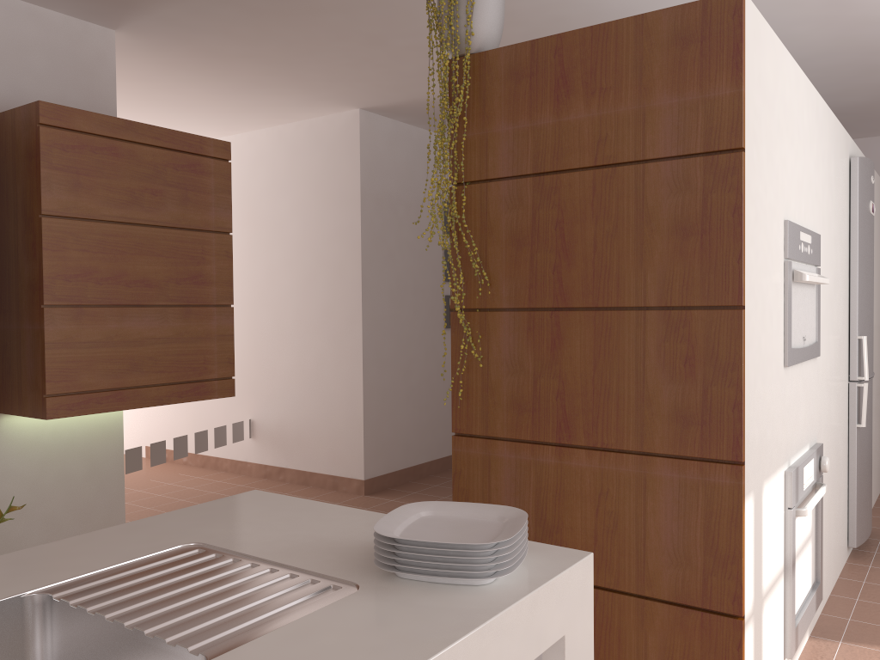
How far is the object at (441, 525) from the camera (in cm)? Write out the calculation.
Opposite edges: (380, 519), (525, 526)
Actual span ≈ 22.9 cm
Span in the image = sqrt((525 - 380)^2 + (526 - 519)^2) = 145 px
Focal length ≈ 760 px
Distance = focal length * actual span / span in the image = 760 * 22.9 / 145 = 120.0 cm
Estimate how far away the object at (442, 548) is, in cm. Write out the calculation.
Opposite edges: (375, 547), (526, 540)
Actual span ≈ 23.8 cm
Span in the image = sqrt((526 - 375)^2 + (547 - 540)^2) = 151 px
Distance = focal length * actual span / span in the image = 760 * 23.8 / 151 = 119.8 cm
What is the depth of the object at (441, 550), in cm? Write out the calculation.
Opposite edges: (377, 551), (527, 544)
Actual span ≈ 23.6 cm
Span in the image = sqrt((527 - 377)^2 + (551 - 544)^2) = 150 px
Distance = focal length * actual span / span in the image = 760 * 23.6 / 150 = 119.6 cm
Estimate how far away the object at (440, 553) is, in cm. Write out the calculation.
Opposite edges: (374, 555), (525, 554)
Actual span ≈ 23.8 cm
Span in the image = sqrt((525 - 374)^2 + (555 - 554)^2) = 151 px
Distance = focal length * actual span / span in the image = 760 * 23.8 / 151 = 119.8 cm
